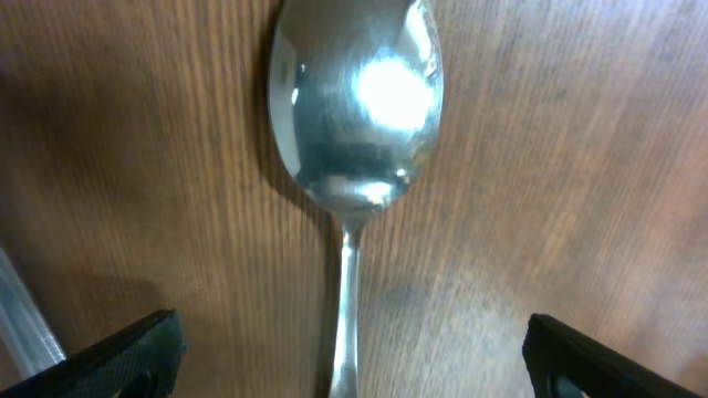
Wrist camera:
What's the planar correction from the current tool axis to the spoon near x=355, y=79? The in-plane displacement from the gripper axis to the spoon near x=355, y=79 amounts to 0.1 cm right and 6.2 cm up.
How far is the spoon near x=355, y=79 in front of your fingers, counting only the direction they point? The axial distance from the jaws to the spoon near x=355, y=79 is 1.5 cm.
